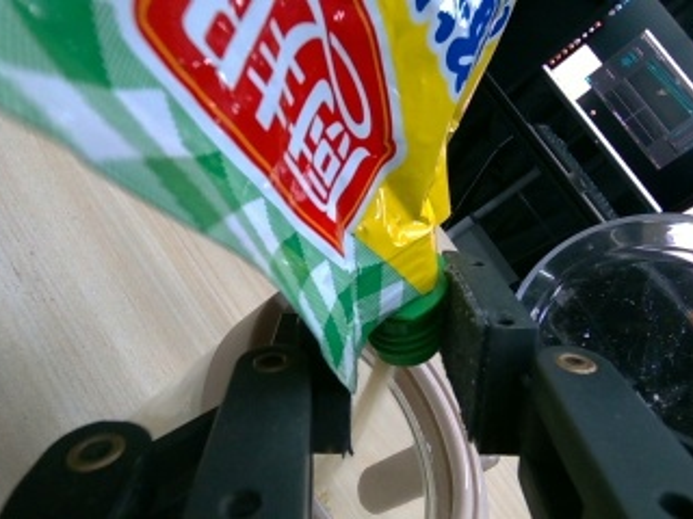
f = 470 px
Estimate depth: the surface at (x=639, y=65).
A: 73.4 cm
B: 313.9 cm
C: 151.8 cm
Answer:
C
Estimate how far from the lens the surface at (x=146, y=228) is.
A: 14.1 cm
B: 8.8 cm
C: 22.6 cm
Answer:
C
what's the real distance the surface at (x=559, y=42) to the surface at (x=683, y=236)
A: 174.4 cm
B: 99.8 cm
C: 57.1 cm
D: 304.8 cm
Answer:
A
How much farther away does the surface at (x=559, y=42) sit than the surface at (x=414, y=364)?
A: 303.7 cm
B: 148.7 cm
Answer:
B
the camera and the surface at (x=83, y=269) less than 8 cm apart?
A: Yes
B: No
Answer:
B
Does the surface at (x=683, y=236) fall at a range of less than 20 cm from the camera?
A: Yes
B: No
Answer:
A
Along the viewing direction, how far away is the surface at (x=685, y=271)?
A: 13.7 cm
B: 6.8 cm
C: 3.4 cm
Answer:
A
